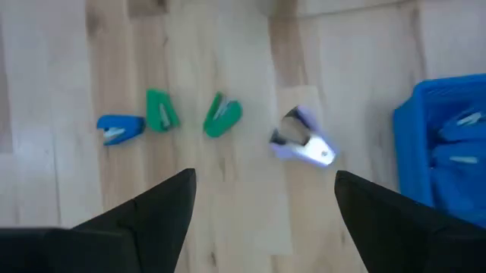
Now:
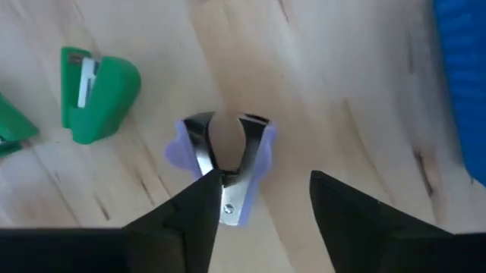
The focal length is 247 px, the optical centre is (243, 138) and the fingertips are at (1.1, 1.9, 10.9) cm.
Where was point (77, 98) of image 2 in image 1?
[214, 114]
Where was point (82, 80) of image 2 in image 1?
[219, 107]
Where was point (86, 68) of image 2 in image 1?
[223, 103]
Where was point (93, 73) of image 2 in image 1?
[226, 105]
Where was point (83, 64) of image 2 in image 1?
[223, 100]
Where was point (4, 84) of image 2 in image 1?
[173, 96]
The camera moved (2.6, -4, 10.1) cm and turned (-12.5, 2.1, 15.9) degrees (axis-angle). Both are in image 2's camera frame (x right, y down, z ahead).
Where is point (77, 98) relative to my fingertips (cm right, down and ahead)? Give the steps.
In image 1: (214, 114)
Lens distortion: small
Without the rotation = (214, 114) rotated by (12.5, -2.1, -15.9) degrees = (190, 69)
Parallax in x = 190 − 77 = 113 px
Pixels from centre = 190 − 243 = -53 px
Depth = (focal length × move right − pixels from centre × move ahead) ÷ parallax = (247 × 2.6 − (-53) × 10.1) ÷ 113 = (642.2 − (-535.3)) ÷ 113 = 1177.5 ÷ 113 = 10.4 cm
Right of the camera = (x − centre x) × depth ÷ focal length = (77 − 243) × 10.4 ÷ 247 = -7.0 cm
Down from the camera = (y − centre y) × depth ÷ focal length = (98 − 138) × 10.4 ÷ 247 = -1.7 cm
Offset = (right, down, depth) − fingertips = (-7.0, -1.7, 10.4) − (1.1, 1.9, 10.9) = (-8.1, -3.6, -0.5) cm
Is that point where the fingertips would close? no
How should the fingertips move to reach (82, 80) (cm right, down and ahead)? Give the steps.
In image 1: (219, 107)
Lens distortion: small
Without the rotation = (219, 107) rotated by (12.5, -2.1, -15.9) degrees = (193, 60)
Parallax in x = 193 − 82 = 111 px
Pixels from centre = 193 − 243 = -50 px
Depth = (focal length × move right − pixels from centre × move ahead) ÷ parallax = (247 × 2.6 − (-50) × 10.1) ÷ 111 = (642.2 − (-505)) ÷ 111 = 1147.2 ÷ 111 = 10.3 cm
Right of the camera = (x − centre x) × depth ÷ focal length = (82 − 243) × 10.3 ÷ 247 = -6.7 cm
Down from the camera = (y − centre y) × depth ÷ focal length = (80 − 138) × 10.3 ÷ 247 = -2.4 cm
Offset = (right, down, depth) − fingertips = (-6.7, -2.4, 10.3) − (1.1, 1.9, 10.9) = (-7.8, -4.3, -0.6) cm
Is that point where the fingertips would close? no
